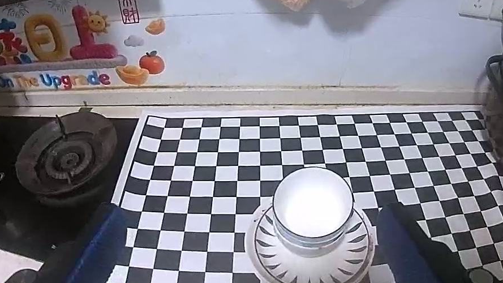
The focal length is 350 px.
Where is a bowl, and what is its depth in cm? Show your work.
Location: (311, 202)
Endpoints: (294, 249), (326, 168)
Apparent size = sqrt((326 - 294)^2 + (249 - 168)^2) = 87 px
True size ≈ 12.6 cm
Depth = focal length * true size / apparent size = 350 * 12.6 / 87 = 50.7 cm
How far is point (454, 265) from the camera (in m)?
0.079
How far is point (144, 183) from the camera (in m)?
0.662
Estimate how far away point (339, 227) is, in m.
0.436
